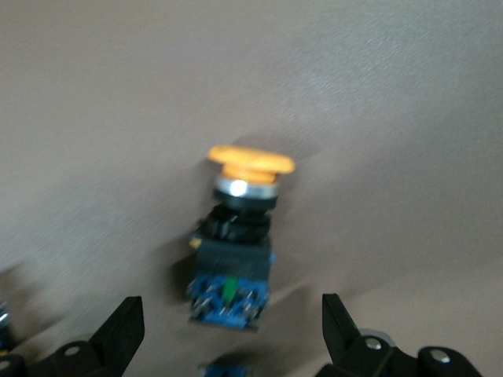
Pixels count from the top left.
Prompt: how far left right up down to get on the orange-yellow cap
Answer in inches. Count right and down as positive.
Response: (0.5, -2.9)

